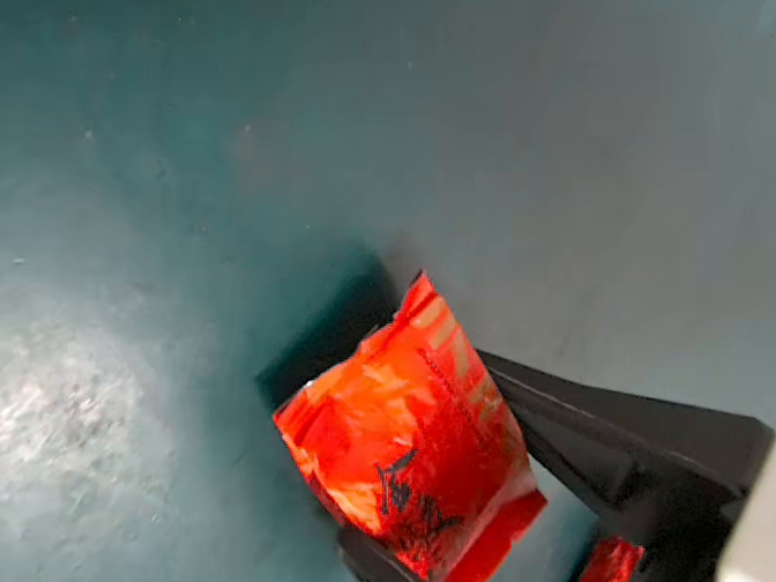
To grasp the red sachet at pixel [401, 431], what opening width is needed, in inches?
The red sachet at pixel [401, 431]: about 2.0 in.

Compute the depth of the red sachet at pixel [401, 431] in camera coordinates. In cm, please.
It's about 19.4 cm away.

